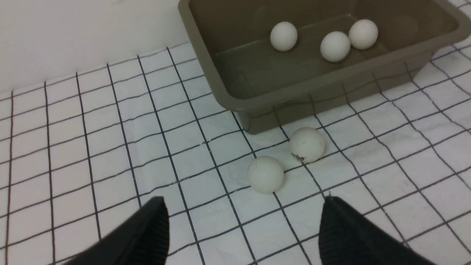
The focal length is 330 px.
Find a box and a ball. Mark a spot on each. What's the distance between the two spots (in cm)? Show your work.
Box: pixel (228, 28), depth ≈ 49.6 cm
Ball: pixel (283, 35), depth ≈ 48.0 cm
Difference in the image plane ≈ 8.2 cm
Depth difference = 49.6 − 48.0 = 1.6 cm
Distance = √(difference in the image plane² + depth difference²) = √(8.2² + 1.6²) = 8.4 cm
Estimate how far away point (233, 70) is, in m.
0.494
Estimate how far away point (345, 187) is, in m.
0.369
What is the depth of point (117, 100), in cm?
48.3
